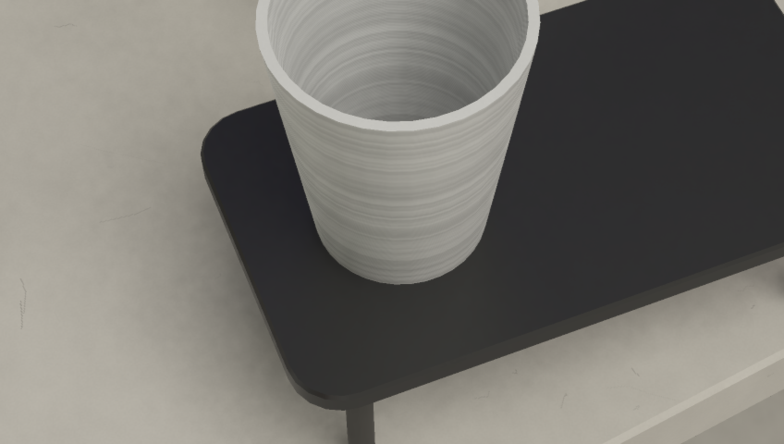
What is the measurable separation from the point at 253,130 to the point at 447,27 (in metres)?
0.081

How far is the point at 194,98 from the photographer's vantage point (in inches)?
26.03

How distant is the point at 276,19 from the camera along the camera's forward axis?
19.52 inches

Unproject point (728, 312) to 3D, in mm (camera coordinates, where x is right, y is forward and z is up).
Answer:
(110, 610, -30)

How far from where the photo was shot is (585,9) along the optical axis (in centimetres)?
60.3

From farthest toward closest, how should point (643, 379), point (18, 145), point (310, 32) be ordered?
point (18, 145) > point (643, 379) > point (310, 32)

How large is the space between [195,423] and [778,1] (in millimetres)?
267

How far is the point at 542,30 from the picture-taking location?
1.965 ft

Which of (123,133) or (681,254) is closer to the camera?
(681,254)

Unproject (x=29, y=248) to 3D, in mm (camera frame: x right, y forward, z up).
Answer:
(-123, 627, -9)

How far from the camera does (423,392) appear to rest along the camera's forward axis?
0.595 m

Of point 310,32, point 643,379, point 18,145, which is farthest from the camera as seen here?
point 18,145

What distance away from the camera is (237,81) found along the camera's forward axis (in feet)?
2.182

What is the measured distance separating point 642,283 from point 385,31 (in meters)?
0.105

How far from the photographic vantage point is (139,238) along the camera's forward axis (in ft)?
2.063

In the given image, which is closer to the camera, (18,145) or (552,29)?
(552,29)

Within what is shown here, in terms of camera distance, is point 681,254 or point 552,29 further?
point 552,29

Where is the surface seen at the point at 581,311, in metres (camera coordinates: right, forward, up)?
(0.055, 0.541, -0.026)

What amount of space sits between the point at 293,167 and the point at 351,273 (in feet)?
0.139

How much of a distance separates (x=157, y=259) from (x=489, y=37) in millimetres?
163

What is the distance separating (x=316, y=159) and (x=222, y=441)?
13.0 centimetres

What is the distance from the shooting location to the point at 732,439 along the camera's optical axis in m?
1.256

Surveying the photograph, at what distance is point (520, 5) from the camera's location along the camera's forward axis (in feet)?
1.618
